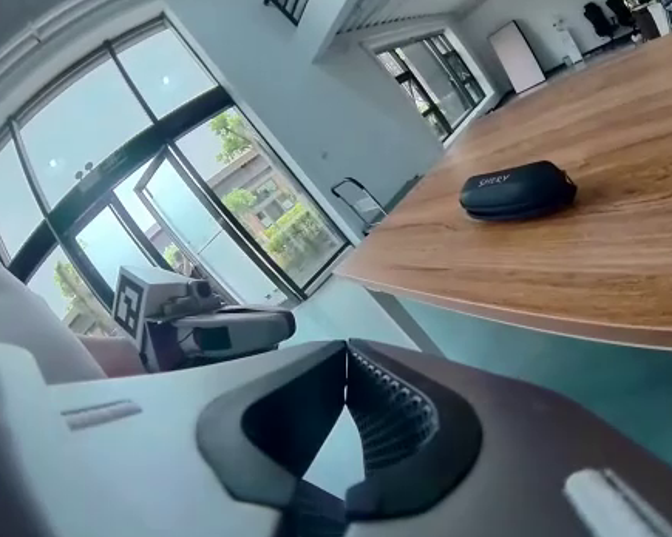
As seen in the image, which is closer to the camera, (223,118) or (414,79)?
(223,118)

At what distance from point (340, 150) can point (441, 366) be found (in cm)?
283.9

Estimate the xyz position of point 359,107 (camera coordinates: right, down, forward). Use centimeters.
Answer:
(28.5, -206.0, 253.8)

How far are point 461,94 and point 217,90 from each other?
4.487 metres

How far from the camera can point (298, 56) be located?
2.166m

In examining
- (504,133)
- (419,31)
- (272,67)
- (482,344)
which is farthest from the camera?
(419,31)

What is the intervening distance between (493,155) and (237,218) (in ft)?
8.439

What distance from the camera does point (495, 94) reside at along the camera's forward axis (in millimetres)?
3717

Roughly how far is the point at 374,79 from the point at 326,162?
1.537m

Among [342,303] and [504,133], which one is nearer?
[504,133]

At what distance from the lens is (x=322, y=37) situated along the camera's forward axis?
187.9cm

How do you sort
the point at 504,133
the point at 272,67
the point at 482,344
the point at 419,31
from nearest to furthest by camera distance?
the point at 504,133 → the point at 482,344 → the point at 272,67 → the point at 419,31

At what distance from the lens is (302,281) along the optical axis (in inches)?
114.20

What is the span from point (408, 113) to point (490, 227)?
3406mm

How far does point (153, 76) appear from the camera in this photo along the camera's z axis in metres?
1.813

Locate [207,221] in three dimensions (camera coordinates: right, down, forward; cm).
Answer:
(-142.3, -48.3, 237.8)

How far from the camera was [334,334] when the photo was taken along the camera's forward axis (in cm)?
189.1

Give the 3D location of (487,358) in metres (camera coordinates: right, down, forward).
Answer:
(0.637, 0.409, 0.884)

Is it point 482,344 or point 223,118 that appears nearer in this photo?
point 482,344

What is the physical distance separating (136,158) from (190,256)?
124.9cm

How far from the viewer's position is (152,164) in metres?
2.033

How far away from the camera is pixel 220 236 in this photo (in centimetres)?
245.5

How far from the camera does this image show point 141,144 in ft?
6.241
